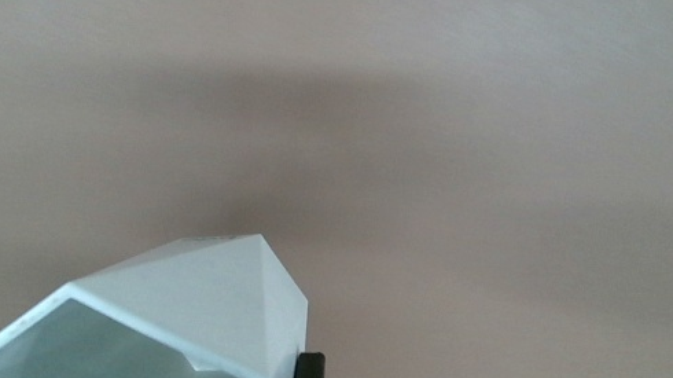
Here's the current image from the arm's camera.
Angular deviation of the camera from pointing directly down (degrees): 17
